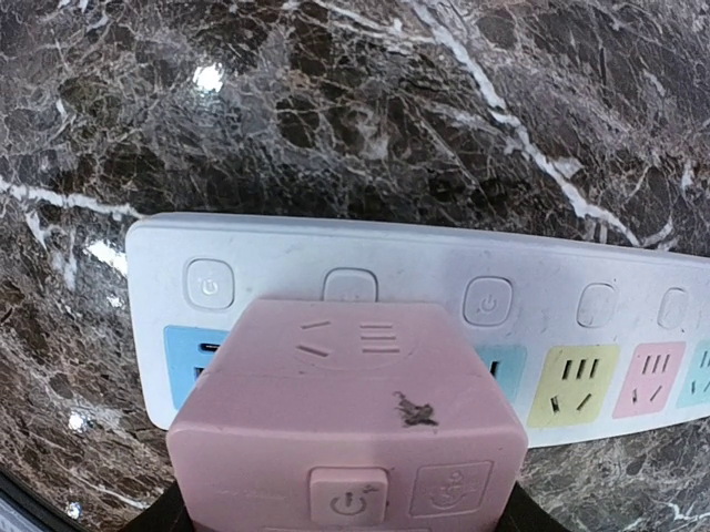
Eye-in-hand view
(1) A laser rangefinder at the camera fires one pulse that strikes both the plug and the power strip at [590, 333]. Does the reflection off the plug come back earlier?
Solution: yes
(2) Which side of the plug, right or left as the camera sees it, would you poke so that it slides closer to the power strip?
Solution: left
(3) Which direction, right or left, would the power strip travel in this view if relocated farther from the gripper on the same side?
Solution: right
